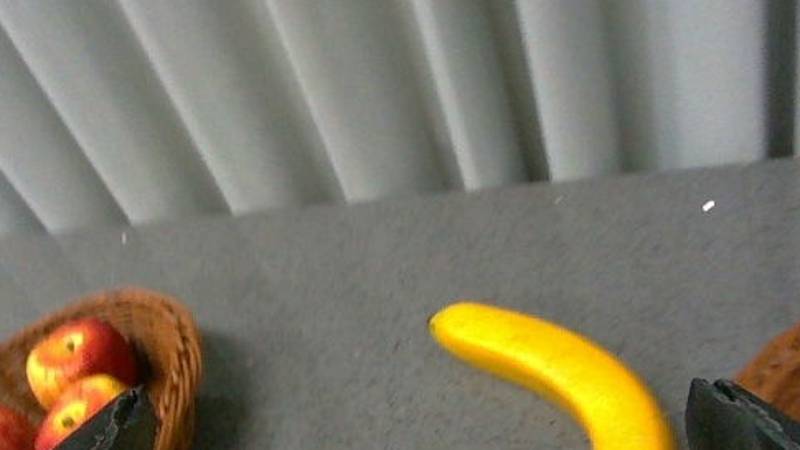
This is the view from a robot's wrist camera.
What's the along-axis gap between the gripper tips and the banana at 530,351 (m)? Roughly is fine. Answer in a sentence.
To be level with the banana at 530,351, the gripper must still advance 0.21 m.
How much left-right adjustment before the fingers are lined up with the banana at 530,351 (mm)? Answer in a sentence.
To be in line with the banana at 530,351, the fingertips should slide 93 mm to the right.
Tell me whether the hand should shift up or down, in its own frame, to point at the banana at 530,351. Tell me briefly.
The gripper should go down.
